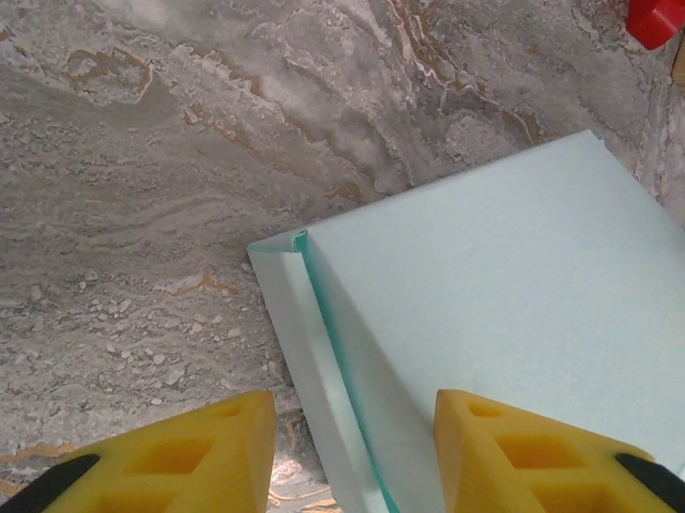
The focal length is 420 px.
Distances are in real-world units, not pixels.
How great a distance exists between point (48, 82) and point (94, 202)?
34mm

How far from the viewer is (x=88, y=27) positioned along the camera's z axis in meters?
0.119

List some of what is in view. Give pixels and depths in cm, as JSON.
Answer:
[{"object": "plain blue panel", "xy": [492, 310], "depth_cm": 11.7}]

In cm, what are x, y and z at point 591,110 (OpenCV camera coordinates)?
(14.6, -8.8, 25.0)

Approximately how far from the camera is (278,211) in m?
0.151

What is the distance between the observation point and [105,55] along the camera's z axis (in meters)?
0.122

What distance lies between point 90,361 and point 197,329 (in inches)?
1.23

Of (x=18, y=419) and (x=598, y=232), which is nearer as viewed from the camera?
(x=18, y=419)

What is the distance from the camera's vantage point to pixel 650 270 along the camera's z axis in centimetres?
14.8

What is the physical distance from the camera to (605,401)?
118 millimetres

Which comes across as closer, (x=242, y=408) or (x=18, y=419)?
(x=242, y=408)

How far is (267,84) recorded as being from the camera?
14.7cm

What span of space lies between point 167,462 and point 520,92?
8.81 inches

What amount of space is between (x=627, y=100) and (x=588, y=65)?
0.048 m

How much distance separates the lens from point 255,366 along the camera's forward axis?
0.148m

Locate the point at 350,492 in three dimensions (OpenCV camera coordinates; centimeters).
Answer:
(0.1, 7.6, 13.5)

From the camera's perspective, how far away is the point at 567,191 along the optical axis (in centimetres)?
15.3

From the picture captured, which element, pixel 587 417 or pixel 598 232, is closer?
pixel 587 417
